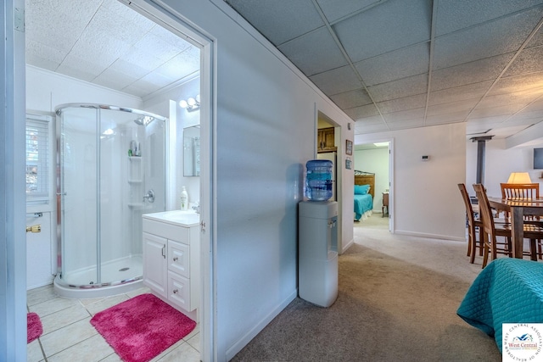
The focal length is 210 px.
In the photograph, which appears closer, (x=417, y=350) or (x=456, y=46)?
(x=417, y=350)

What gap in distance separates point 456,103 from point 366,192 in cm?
429

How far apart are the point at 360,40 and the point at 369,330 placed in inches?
93.0

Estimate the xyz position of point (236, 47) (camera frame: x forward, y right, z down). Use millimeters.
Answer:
(1506, -249, -948)

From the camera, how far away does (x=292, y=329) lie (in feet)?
5.66

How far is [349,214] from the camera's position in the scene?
3859mm

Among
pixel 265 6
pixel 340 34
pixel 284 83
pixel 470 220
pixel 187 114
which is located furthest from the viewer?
pixel 470 220

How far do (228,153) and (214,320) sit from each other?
108cm

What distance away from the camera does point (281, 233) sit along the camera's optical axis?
199 centimetres

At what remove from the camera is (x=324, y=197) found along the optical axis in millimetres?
2441

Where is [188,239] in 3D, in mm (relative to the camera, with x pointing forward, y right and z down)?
(1781, -692, 490)

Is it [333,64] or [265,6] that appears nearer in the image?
[265,6]

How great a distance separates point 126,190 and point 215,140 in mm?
2406

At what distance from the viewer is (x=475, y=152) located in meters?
6.46

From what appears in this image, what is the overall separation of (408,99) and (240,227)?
9.98 feet

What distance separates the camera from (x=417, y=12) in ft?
4.86

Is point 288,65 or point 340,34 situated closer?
point 340,34

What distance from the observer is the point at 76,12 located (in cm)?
158

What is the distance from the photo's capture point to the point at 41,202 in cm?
245

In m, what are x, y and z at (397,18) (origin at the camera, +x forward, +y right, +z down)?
(1.53, 0.91, -1.17)

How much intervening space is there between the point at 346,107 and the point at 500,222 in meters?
2.93

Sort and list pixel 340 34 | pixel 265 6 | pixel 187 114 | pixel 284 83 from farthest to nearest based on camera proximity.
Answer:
1. pixel 187 114
2. pixel 284 83
3. pixel 340 34
4. pixel 265 6

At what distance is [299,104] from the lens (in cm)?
230
